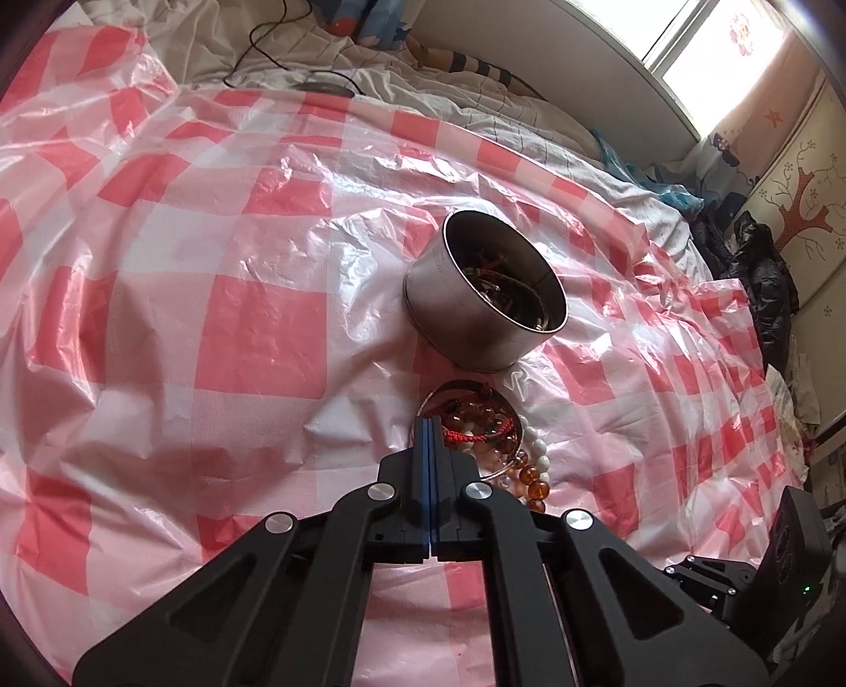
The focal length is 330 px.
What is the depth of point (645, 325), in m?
0.34
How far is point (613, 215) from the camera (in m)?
0.41
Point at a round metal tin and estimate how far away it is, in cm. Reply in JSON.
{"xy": [476, 296], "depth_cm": 15.8}
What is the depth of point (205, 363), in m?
0.11
